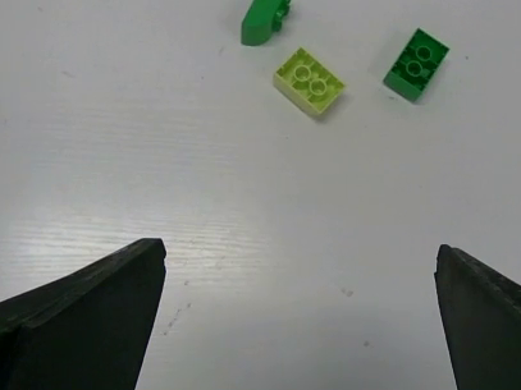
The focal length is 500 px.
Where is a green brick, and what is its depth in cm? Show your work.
Pixel: (415, 67)
Edges: (398, 92), (435, 38)
Apparent size = √((435 − 398)² + (92 − 38)²) = 65 px
Physical size ≈ 5.3 cm
Distance = focal length × physical size / apparent size = 500 × 5.3 / 65 = 40.8 cm
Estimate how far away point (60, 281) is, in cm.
10.8
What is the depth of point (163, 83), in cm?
38.5
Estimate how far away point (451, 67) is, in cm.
42.3
